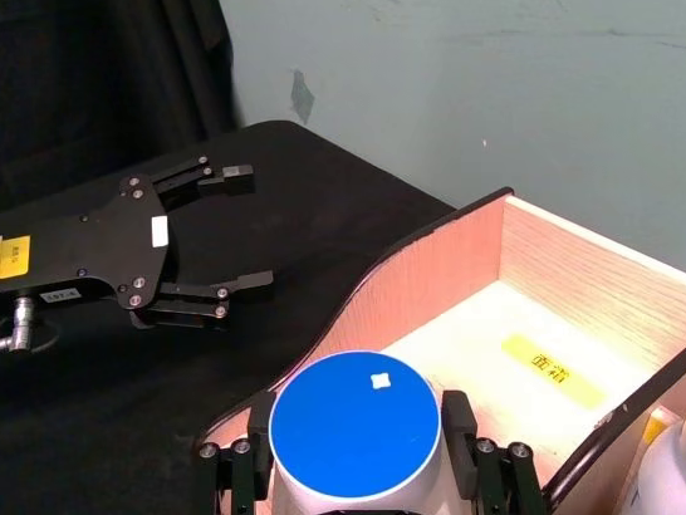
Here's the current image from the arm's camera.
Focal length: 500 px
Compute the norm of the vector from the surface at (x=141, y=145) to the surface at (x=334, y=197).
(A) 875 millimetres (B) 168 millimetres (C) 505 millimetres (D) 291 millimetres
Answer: C
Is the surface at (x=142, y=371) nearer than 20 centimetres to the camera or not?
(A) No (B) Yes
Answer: A
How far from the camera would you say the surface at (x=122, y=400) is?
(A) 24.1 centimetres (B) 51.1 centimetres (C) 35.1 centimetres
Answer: C
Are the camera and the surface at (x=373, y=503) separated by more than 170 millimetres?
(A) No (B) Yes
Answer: A
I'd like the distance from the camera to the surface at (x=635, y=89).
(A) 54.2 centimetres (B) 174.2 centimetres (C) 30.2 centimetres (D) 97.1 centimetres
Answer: C
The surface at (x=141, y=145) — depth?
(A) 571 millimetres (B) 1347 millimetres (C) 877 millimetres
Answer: C
